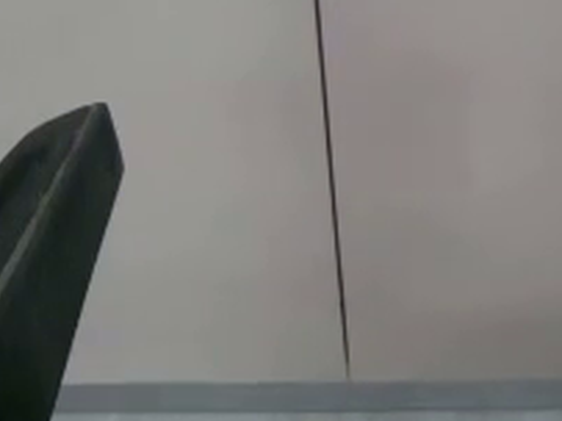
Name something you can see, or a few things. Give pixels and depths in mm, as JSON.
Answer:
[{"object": "double cabinet doors", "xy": [333, 20], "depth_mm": 546}]

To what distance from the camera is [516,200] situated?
63.0 centimetres

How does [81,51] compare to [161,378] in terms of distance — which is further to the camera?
[161,378]

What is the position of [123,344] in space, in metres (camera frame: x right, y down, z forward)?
(-0.131, 0.112, 0.780)

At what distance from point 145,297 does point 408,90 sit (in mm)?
289

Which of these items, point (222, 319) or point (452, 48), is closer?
point (452, 48)

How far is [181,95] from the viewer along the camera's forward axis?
595mm

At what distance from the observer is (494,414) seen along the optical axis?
34.72 inches

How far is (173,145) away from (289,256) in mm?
130

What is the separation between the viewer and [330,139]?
610 millimetres

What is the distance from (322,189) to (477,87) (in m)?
0.137

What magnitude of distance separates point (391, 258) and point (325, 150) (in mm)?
116

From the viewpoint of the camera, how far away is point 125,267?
2.332ft

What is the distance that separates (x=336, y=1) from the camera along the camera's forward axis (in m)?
0.536

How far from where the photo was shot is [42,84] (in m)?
0.600

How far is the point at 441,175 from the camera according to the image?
2.043 ft

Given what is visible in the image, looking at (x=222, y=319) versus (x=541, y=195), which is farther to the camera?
(x=222, y=319)

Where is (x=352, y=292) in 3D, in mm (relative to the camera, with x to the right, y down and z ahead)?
(58, 64, 712)
